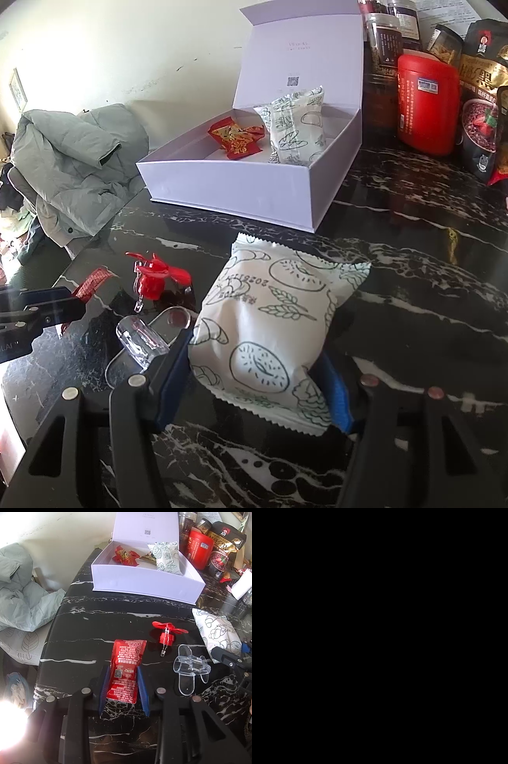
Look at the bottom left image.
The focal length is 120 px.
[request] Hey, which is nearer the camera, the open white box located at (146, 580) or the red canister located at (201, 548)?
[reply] the open white box
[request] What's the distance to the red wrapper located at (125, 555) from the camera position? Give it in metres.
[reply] 0.263 m
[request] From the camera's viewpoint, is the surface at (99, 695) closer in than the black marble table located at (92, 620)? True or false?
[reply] true
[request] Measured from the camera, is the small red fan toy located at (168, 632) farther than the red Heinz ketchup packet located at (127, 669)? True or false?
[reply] true
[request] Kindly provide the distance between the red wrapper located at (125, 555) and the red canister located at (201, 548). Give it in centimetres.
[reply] 29.2 cm
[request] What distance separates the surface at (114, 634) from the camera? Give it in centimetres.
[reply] 17.6 cm
